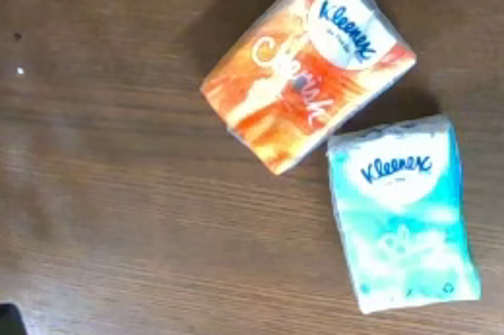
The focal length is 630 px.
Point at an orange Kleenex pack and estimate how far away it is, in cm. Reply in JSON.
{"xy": [318, 55], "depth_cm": 25.1}
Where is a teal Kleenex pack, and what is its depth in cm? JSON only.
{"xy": [396, 173], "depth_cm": 25.1}
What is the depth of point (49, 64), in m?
0.286
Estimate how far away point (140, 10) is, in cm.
27.8
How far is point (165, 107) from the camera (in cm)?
28.5
